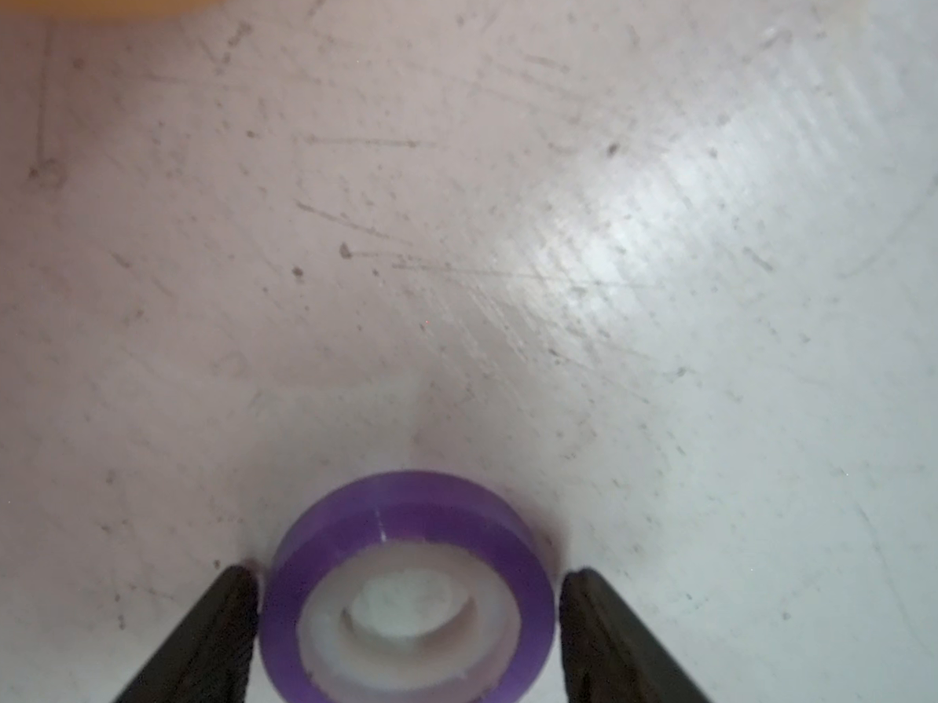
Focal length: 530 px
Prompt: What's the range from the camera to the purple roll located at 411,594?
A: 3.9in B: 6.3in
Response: A

